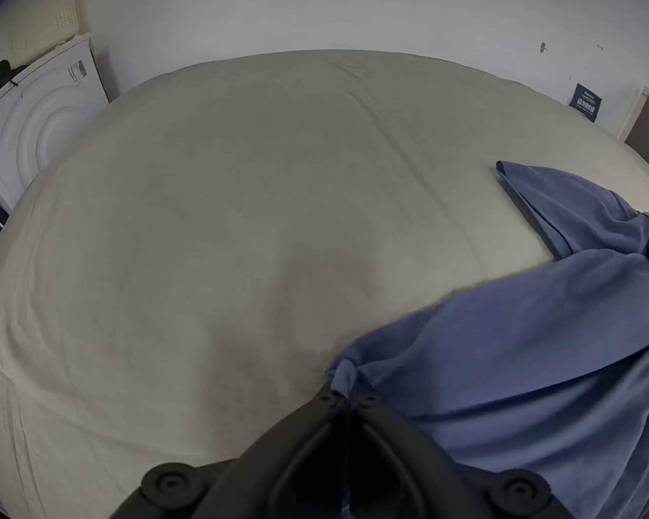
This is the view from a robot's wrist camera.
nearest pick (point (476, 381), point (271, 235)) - Point (476, 381)
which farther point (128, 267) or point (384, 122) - Point (384, 122)
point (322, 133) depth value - 0.204 meters
